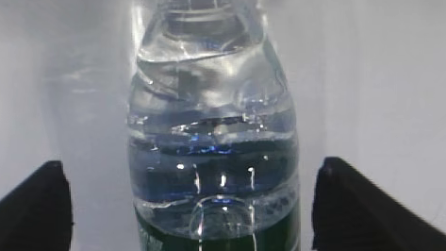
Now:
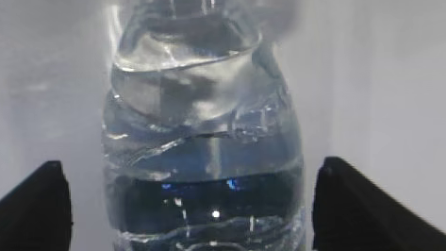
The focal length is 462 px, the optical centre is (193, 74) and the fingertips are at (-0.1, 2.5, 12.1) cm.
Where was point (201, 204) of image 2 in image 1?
[211, 168]
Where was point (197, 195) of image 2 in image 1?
[207, 160]
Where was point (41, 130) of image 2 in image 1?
[71, 115]
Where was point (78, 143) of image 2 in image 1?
[103, 128]
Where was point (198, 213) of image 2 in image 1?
[208, 177]
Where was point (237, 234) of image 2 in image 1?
[240, 192]
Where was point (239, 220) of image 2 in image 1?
[242, 180]
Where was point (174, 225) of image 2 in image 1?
[188, 187]
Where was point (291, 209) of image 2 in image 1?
[286, 173]
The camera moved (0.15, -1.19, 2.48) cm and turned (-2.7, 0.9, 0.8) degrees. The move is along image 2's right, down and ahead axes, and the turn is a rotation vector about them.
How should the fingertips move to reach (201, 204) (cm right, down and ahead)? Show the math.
In image 1: (211, 168)
Lens distortion: small
With the camera's turn undone = (211, 168) rotated by (2.7, -0.9, -0.8) degrees = (205, 145)
Shift in y = 145 - 204 = -59 px
Pixels from centre = 145 - 74 = 71 px
Depth = (focal length * move down - pixels from centre * move ahead) / shift = (462 * (-1.19) - 71 * 2.48) / (-59) = (-549.78 - 176.08) / (-59) = -725.86 / (-59) = 12.3 cm
Right of the camera = (x - centre x) * depth / focal length = (201 - 193) * 12.3 / 462 = 0.2 cm
Down from the camera = (y - centre y) * depth / focal length = (204 - 74) * 12.3 / 462 = 3.5 cm
Offset = (right, down, depth) - fingertips = (0.2, 3.5, 12.3) - (-0.1, 2.5, 12.1) = (0.3, 1.0, 0.2) cm
Between the fingers? yes
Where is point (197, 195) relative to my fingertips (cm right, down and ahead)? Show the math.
In image 1: (207, 160)
Lens distortion: small
With the camera's turn undone = (207, 160) rotated by (2.7, -0.9, -0.8) degrees = (201, 137)
Shift in y = 137 - 195 = -58 px
Pixels from centre = 137 - 74 = 63 px
Depth = (focal length * move down - pixels from centre * move ahead) / shift = (462 * (-1.19) - 63 * 2.48) / (-58) = (-549.78 - 156.24) / (-58) = -706.02 / (-58) = 12.2 cm
Right of the camera = (x - centre x) * depth / focal length = (197 - 193) * 12.2 / 462 = 0.1 cm
Down from the camera = (y - centre y) * depth / focal length = (195 - 74) * 12.2 / 462 = 3.2 cm
Offset = (right, down, depth) - fingertips = (0.1, 3.2, 12.2) - (-0.1, 2.5, 12.1) = (0.2, 0.7, 0.1) cm
Between the fingers? yes
